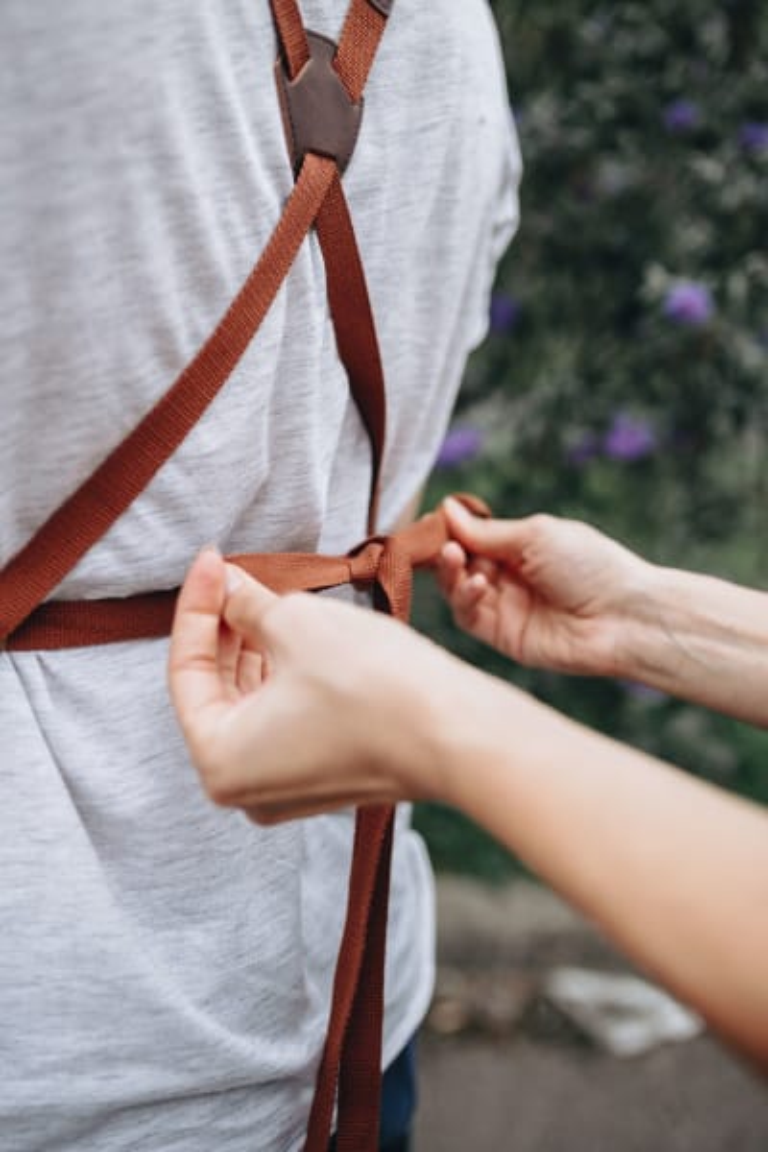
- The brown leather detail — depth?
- Approx. 954 millimeters.
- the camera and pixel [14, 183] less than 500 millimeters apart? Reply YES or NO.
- NO.
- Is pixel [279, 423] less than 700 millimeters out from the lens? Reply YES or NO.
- NO.
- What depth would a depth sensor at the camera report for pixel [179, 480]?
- Approx. 959 millimeters.
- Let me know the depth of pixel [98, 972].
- Approx. 964 millimeters.
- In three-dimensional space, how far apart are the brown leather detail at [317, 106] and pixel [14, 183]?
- Approx. 176 millimeters.
